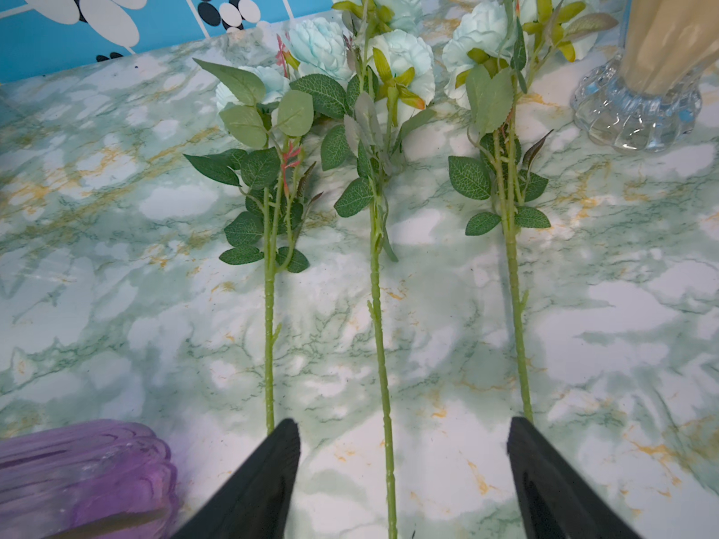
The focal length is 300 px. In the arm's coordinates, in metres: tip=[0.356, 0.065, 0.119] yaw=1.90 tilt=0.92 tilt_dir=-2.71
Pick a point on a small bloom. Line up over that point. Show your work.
Small bloom: pixel (317, 36)
Spot straight below the gripper: (419, 426)
Offset right in the image ≈ -0.075 m
Offset up in the image ≈ 0.278 m
Image right, in the arm's axes = (cos(yaw), sin(yaw)) = (cos(1.90), sin(1.90)) = (-0.323, 0.946)
Image up, in the arm's axes = (-sin(yaw), cos(yaw)) = (-0.946, -0.323)
Move = offset right * image right + offset up * image up = -0.075 * (-0.323, 0.946) + 0.278 * (-0.946, -0.323) = (-0.239, -0.161) m
New position = tip + move = (0.356, 0.065) + (-0.239, -0.161) = (0.117, -0.096) m
Length of the move = sqrt((-0.239)^2 + (-0.161)^2) = 0.288 m
Lined up already (within 0.02 m)? 0.288 >= 0.02, so no
